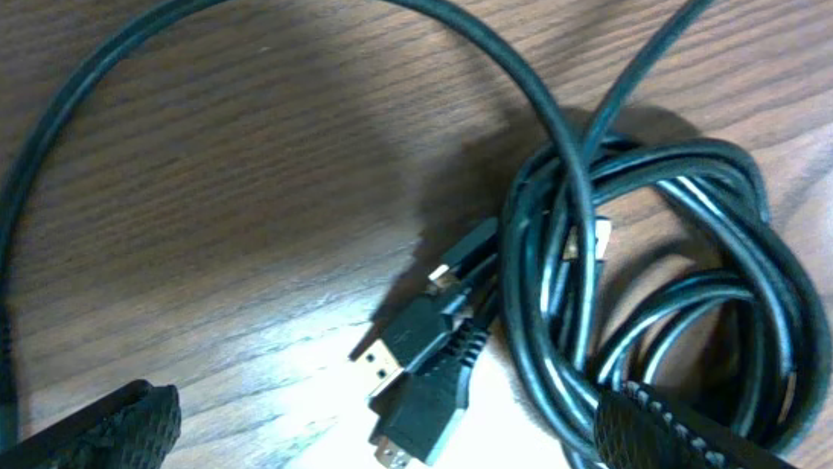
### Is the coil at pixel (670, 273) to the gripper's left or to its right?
Right

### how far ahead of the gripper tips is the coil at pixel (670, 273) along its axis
8.1 cm

